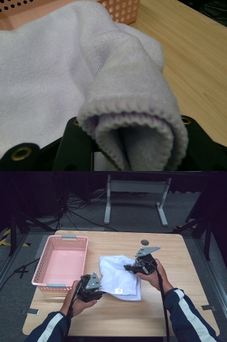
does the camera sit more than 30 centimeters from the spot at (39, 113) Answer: no
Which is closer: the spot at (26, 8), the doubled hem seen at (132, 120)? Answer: the doubled hem seen at (132, 120)
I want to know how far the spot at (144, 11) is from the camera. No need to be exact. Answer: about 38 centimeters
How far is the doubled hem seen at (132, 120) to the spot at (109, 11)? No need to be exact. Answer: about 28 centimeters
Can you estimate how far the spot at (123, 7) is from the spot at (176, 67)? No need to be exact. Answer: about 15 centimeters
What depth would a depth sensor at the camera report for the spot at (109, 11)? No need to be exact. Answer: about 29 centimeters
